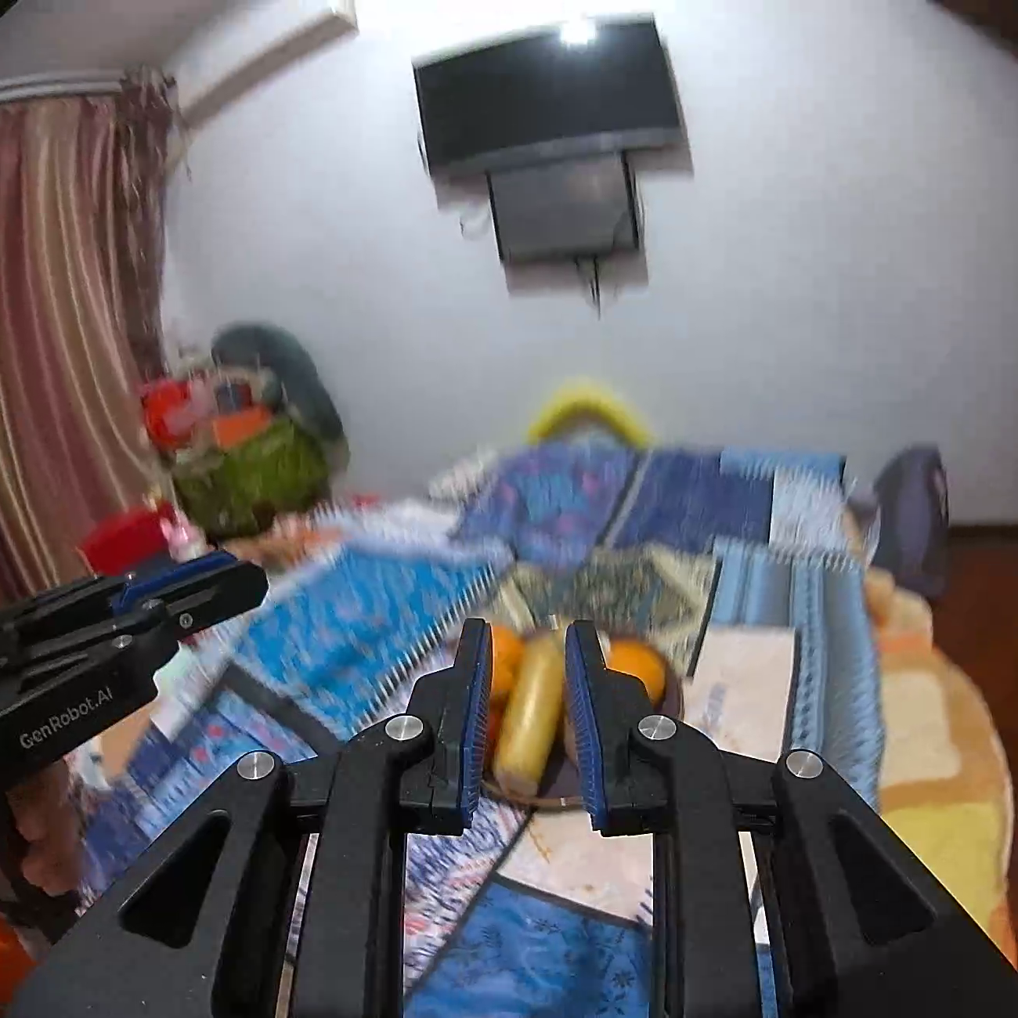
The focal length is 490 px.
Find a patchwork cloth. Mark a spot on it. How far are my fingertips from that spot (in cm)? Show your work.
Where the fingertips would meet: at (527, 652), depth ≈ 12.9 cm
Patchwork cloth: at (552, 496), depth ≈ 69.2 cm
Forward = object depth − fingertip depth = 69.2 − 12.9 = 56.3 cm
Right of the fingertips ≈ 4.0 cm
Down from the fingertips ≈ -6.8 cm
Distance = √(forward² + right² + down²) = √(56.3² + 4.0² + (-6.8)²) = 56.9 cm
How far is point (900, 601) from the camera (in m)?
0.440
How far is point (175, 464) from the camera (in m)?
1.405
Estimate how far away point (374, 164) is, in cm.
120.4
